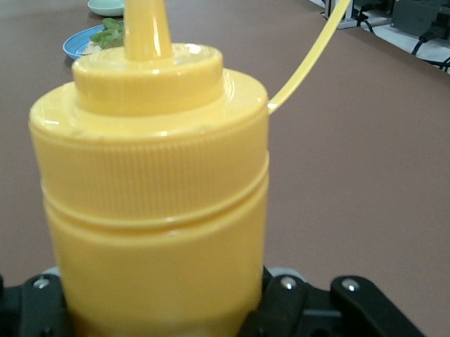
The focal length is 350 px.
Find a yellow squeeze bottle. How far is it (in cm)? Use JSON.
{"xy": [151, 144], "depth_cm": 6.2}
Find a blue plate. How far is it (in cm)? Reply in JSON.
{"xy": [75, 43], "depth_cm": 67.0}
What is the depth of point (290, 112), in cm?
43.1
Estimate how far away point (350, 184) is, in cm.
32.0
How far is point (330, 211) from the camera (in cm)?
29.5
